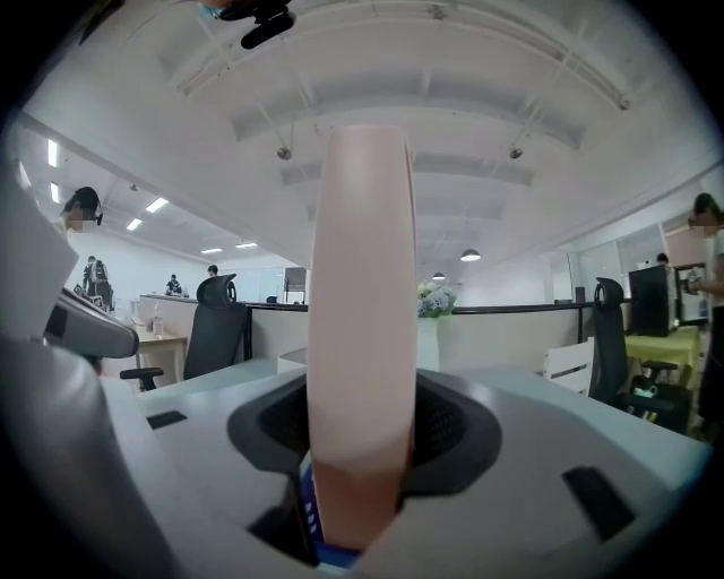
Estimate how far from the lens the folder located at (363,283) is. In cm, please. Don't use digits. eight centimetres
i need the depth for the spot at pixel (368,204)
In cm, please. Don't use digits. nine centimetres
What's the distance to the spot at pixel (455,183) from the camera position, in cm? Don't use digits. three hundred four centimetres
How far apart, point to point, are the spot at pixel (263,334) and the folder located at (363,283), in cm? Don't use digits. eighty-four centimetres
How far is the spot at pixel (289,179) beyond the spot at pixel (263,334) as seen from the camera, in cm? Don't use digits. two hundred forty-nine centimetres
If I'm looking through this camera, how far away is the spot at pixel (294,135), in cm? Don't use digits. two hundred four centimetres
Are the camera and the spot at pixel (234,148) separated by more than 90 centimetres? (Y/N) Y
